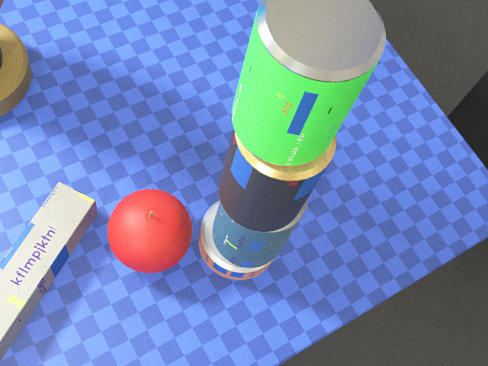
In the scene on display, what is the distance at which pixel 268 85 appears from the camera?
1.155 ft

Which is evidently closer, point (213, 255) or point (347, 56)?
point (347, 56)

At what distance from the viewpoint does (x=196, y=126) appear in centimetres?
72.1

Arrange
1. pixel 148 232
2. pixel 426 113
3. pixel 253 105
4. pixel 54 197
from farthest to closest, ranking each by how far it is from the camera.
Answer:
pixel 426 113
pixel 54 197
pixel 148 232
pixel 253 105

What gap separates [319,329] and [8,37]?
0.467 meters

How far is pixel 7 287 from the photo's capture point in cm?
57.5

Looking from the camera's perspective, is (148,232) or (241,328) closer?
(148,232)

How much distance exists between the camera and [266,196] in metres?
0.453

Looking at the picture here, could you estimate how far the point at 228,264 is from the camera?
0.620 meters

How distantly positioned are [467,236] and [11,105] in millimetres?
536

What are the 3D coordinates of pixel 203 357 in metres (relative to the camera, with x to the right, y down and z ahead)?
(-0.040, 0.173, 0.612)

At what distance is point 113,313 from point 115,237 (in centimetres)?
8.4

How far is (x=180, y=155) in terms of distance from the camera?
0.702 meters

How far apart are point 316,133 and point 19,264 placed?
1.130 feet

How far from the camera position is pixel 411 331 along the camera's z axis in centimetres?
130.1

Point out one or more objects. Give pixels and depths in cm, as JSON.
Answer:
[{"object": "can", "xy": [303, 75], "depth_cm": 32.8}]

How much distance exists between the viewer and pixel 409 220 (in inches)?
28.04

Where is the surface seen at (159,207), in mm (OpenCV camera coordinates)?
(-80, 24, 590)
